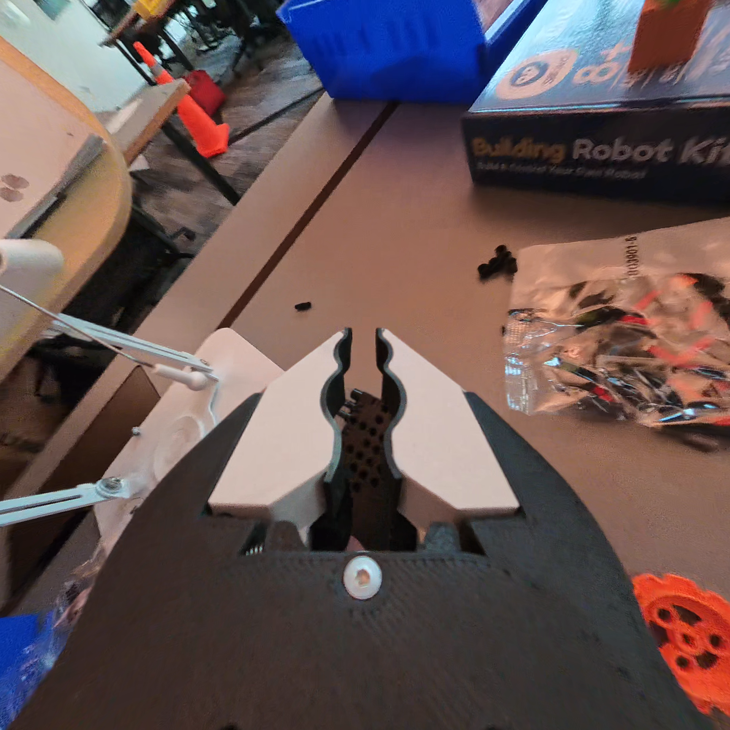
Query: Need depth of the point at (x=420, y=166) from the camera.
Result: 0.301 m.
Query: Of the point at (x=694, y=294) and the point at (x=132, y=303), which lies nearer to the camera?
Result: The point at (x=694, y=294).
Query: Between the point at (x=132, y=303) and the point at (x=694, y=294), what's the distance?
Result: 1.467 m.
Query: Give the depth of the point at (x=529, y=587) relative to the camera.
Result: 0.048 m.
